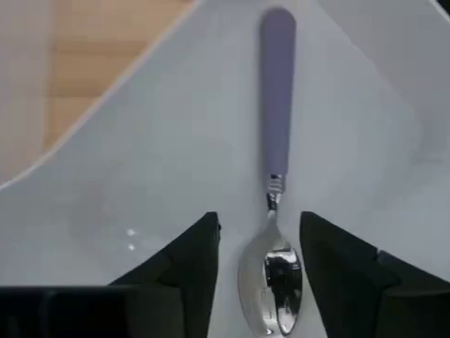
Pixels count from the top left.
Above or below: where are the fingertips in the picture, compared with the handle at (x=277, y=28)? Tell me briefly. The fingertips appear below the handle at (x=277, y=28) in the picture.
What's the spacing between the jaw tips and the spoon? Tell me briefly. About 62 mm.
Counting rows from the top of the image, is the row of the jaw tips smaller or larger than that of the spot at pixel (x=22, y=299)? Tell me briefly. The row number is smaller for the jaw tips.
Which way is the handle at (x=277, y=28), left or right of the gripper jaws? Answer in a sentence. I'm going with right.
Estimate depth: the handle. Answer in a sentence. It's roughly 159 mm from the lens.
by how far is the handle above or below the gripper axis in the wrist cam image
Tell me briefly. About 70 mm up.
